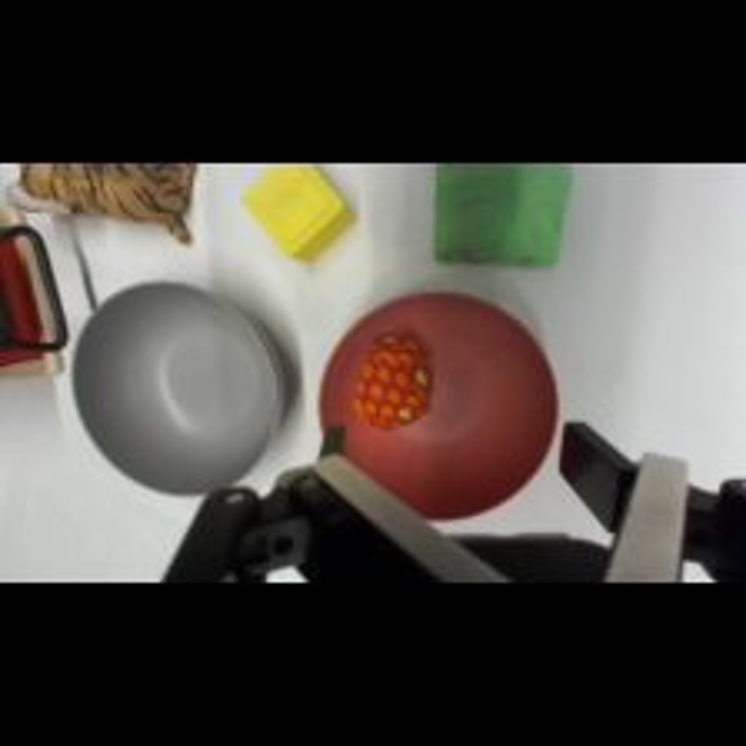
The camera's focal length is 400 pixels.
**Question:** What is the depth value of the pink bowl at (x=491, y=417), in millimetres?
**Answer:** 335 mm.

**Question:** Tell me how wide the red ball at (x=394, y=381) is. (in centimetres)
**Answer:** 5.7 cm.

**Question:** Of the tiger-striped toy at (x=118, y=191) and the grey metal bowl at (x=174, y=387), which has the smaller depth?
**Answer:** The tiger-striped toy.

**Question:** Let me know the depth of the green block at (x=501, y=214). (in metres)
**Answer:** 0.271 m.

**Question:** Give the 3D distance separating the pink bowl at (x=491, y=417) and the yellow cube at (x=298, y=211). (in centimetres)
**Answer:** 22.0 cm.

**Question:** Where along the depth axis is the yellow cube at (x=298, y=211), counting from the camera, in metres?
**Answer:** 0.287 m.

